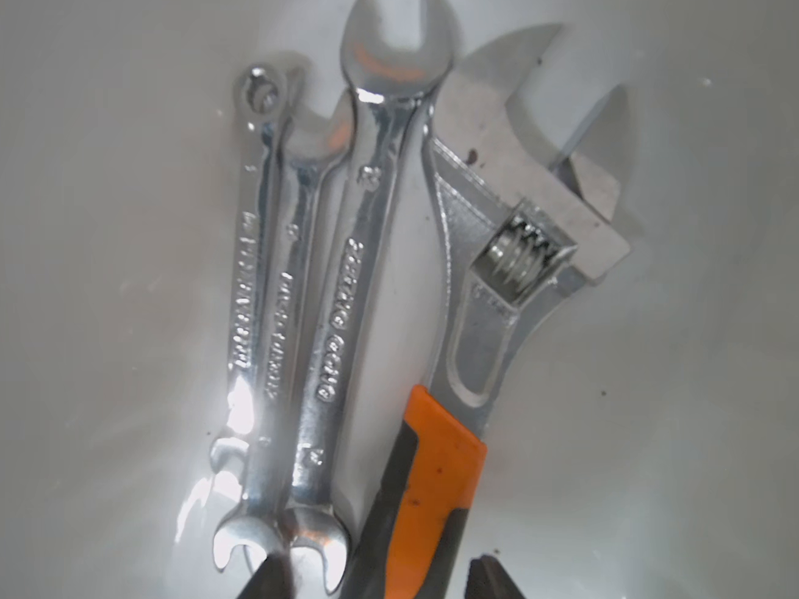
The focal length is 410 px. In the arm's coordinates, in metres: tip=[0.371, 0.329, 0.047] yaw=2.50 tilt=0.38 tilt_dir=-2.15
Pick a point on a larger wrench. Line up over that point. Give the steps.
Larger wrench: at (393, 80)
Spot straight below the gripper: (386, 507)
Gap right in the image ~ 0.000 m
Gap up in the image ~ 0.107 m
Image right, in the arm's axes = (cos(yaw), sin(yaw)) = (cos(2.50), sin(2.50)) = (-0.801, 0.598)
Image up, in the arm's axes = (-sin(yaw), cos(yaw)) = (-0.598, -0.801)
Move = gap right * image right + gap up * image up = 0.000 * (-0.801, 0.598) + 0.107 * (-0.598, -0.801) = (-0.064, -0.086) m
New position = tip + move = (0.371, 0.329) + (-0.064, -0.086) = (0.307, 0.243) m
Distance to move = sqrt((-0.064)**2 + (-0.086)**2) = 0.107 m
Lined up already (within 0.02 m)? 0.107 >= 0.02, so no
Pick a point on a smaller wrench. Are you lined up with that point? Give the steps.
Smaller wrench: at (316, 143)
Spot straight below the gripper: (386, 507)
Gap right in the image ~ -0.019 m
Gap up in the image ~ 0.094 m
Image right, in the arm's axes = (cos(yaw), sin(yaw)) = (cos(2.50), sin(2.50)) = (-0.801, 0.598)
Image up, in the arm's axes = (-sin(yaw), cos(yaw)) = (-0.598, -0.801)
Move = gap right * image right + gap up * image up = -0.019 * (-0.801, 0.598) + 0.094 * (-0.598, -0.801) = (-0.041, -0.087) m
New position = tip + move = (0.371, 0.329) + (-0.041, -0.087) = (0.330, 0.242) m
Distance to move = sqrt((-0.041)**2 + (-0.087)**2) = 0.096 m
Lined up (within 0.02 m)? 0.096 >= 0.02, so no
